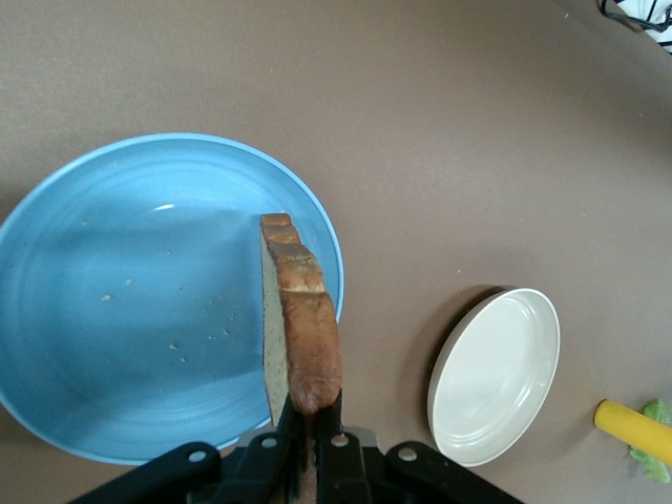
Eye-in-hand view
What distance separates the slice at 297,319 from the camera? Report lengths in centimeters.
14 centimeters
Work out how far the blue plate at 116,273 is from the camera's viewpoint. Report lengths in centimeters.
23 centimeters
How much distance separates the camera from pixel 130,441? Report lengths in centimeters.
25 centimeters
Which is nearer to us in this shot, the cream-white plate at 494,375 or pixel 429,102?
pixel 429,102
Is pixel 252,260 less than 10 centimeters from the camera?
no
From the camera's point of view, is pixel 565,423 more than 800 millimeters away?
no
